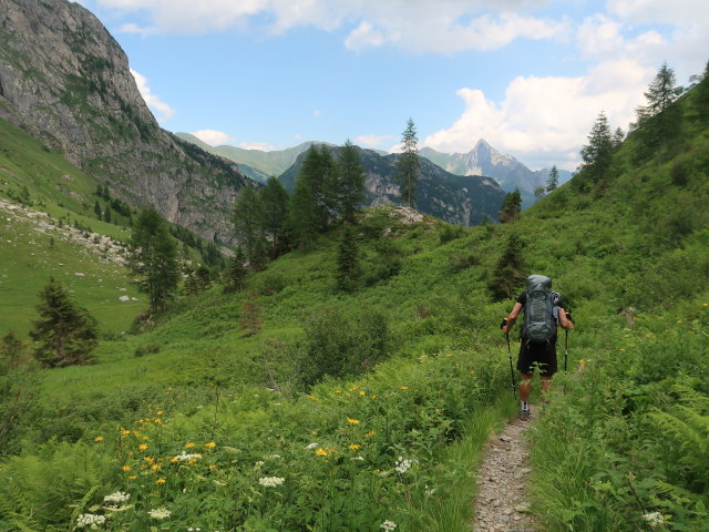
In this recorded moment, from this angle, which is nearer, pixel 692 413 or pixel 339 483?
pixel 692 413

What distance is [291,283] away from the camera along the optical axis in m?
39.8

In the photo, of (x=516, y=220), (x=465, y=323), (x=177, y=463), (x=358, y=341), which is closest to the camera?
(x=177, y=463)

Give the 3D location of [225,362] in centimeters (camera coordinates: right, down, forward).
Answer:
(-729, 548, 1948)

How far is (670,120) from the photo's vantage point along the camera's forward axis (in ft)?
121

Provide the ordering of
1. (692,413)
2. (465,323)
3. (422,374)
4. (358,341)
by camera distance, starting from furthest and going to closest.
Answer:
1. (465,323)
2. (358,341)
3. (422,374)
4. (692,413)

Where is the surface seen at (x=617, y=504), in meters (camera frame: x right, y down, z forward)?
(2.11, 1.91, 2.76)

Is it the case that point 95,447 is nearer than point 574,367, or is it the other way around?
point 95,447

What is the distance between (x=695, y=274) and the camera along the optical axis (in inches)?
428

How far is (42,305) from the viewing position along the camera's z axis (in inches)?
1064

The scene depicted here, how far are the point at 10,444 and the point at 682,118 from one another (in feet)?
182

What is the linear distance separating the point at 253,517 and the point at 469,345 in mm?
9761

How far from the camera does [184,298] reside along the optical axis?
50312mm

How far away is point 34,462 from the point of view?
4012mm

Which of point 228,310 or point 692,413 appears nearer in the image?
point 692,413

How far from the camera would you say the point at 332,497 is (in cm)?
313

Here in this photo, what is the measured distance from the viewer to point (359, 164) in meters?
54.7

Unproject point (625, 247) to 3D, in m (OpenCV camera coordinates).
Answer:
(14.19, -0.96, 18.06)

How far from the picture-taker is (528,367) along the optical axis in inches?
259

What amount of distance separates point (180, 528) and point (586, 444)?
406 cm

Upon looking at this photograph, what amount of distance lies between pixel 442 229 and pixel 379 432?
37.3m

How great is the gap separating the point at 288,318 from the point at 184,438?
26.0 metres

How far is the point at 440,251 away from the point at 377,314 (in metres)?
22.2
